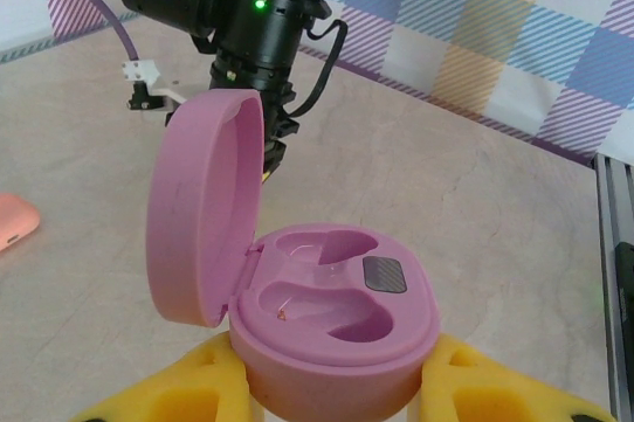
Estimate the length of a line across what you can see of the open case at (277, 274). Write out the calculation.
True span ~ 5.6 cm
Edge pixels: (160, 153), (404, 405)
Span in pixels = sqrt((404 - 160)**2 + (405 - 153)**2) = 351 px
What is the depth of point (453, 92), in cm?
72.3
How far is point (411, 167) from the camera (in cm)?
54.9
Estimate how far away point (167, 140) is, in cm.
6.8
